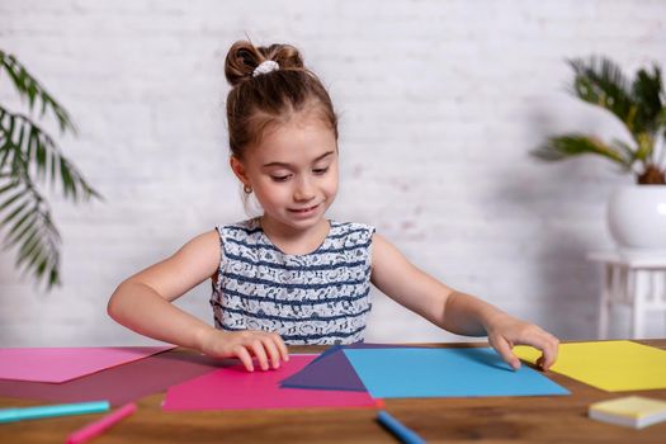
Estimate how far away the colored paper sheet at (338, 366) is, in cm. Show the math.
Opposite edges: (280, 385), (406, 346)
Real size ≈ 13.5 cm
Apparent size = √((406 − 280)² + (385 − 346)²) = 132 px
Focal length ≈ 780 px
Depth = focal length × real size ÷ apparent size = 780 × 13.5 ÷ 132 = 79.8 cm
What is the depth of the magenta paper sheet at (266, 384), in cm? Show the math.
Opposite edges: (162, 404), (377, 402)
Real size ≈ 20.1 cm
Apparent size = √((377 − 162)² + (404 − 402)²) = 215 px
Depth = focal length × real size ÷ apparent size = 780 × 20.1 ÷ 215 = 72.9 cm
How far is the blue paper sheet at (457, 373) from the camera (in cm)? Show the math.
Opposite edges: (345, 350), (568, 394)
Real size ≈ 23.8 cm
Apparent size = √((568 − 345)² + (394 − 350)²) = 227 px
Depth = focal length × real size ÷ apparent size = 780 × 23.8 ÷ 227 = 81.8 cm
